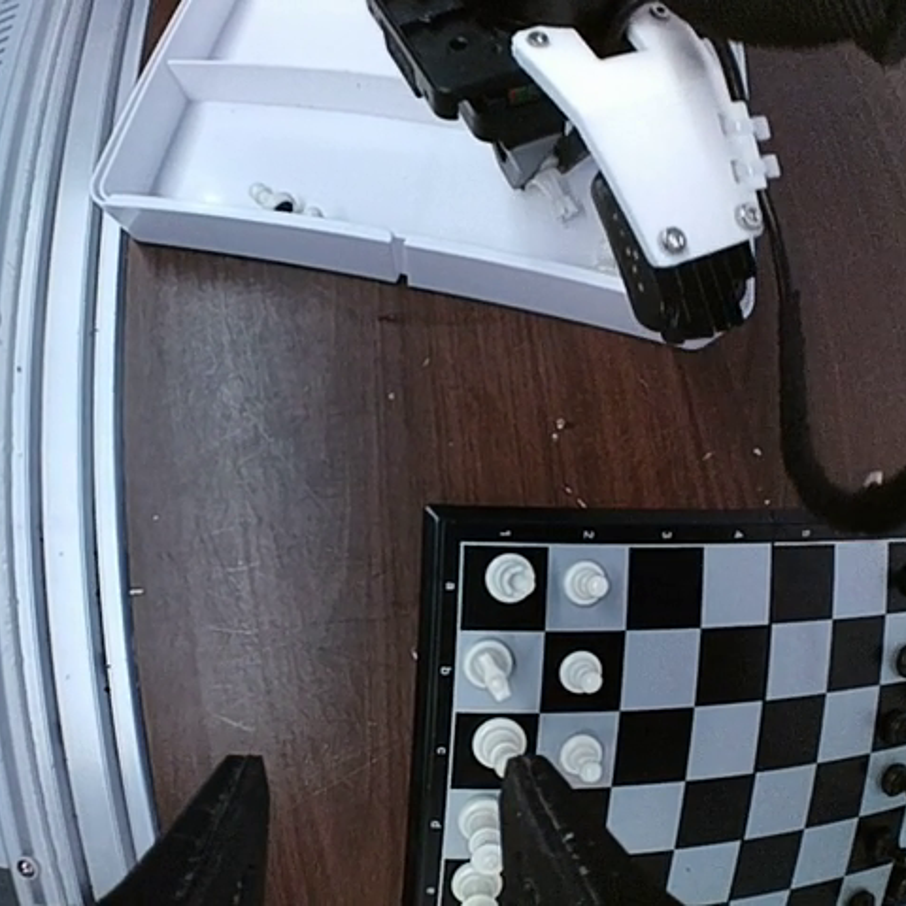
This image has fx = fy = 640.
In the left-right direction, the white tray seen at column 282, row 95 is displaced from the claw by 5 centimeters to the left.
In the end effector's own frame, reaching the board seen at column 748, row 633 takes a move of 15 centimeters to the right, 7 centimeters down and 11 centimeters forward.
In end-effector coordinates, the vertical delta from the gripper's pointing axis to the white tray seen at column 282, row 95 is 13 centimeters up.
